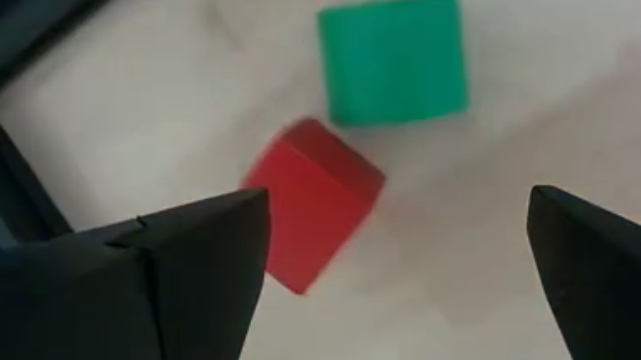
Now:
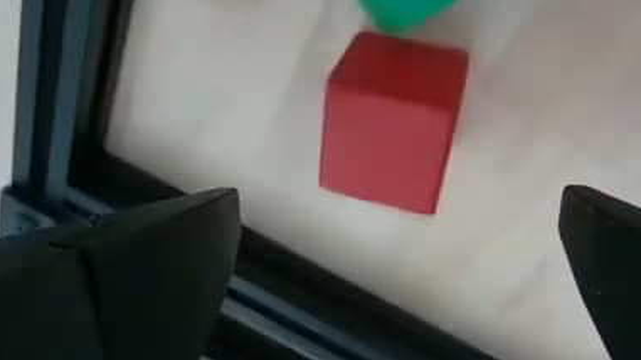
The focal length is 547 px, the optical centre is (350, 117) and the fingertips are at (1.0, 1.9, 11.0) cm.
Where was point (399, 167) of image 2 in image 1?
[299, 238]
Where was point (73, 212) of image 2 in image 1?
out of view
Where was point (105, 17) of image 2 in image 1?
out of view
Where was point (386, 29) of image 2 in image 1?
[335, 122]
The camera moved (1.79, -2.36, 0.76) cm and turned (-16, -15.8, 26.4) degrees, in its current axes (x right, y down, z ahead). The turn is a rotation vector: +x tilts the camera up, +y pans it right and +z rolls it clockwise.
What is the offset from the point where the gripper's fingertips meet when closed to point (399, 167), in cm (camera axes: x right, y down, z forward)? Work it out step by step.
Match in image 1: (299, 238)
Lens distortion: small
With the camera's turn undone = (299, 238) rotated by (16, 15.8, -26.4) degrees = (471, 64)
Shift in y = 64 - 167 = -103 px
Pixels from centre = 64 - 117 = -53 px
Depth = (focal length * move down - pixels from centre * move ahead) / shift = (547 * (-2.36) - (-53) * 0.76) / (-103) = (-1290.92 - (-40.28)) / (-103) = -1250.64 / (-103) = 12.1 cm
Right of the camera = (x - centre x) * depth / focal length = (399 - 350) * 12.1 / 547 = 1.1 cm
Down from the camera = (y - centre y) * depth / focal length = (167 - 117) * 12.1 / 547 = 1.1 cm
From the fingertips = (right, down, depth) - fingertips = (1.1, 1.1, 12.1) - (1.0, 1.9, 11.0) = (0.1, -0.8, 1.1) cm
Would closing now pinch that exact spot? maybe
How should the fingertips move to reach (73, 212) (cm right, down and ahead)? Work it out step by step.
Match in image 1: out of view, so can't triangulate
Depth by eye: about 18.4 cm
Right of the camera = (x - centre x) * depth / focal length = (73 - 350) * 18.4 / 547 = -9.3 cm
Down from the camera = (y - centre y) * depth / focal length = (212 - 117) * 18.4 / 547 = 3.2 cm
From the fingertips = (right, down, depth) - fingertips = (-9.3, 3.2, 18.4) - (1.0, 1.9, 11.0) = (-10.3, 1.3, 7.4) cm
Would closing now pinch that exact spot? no
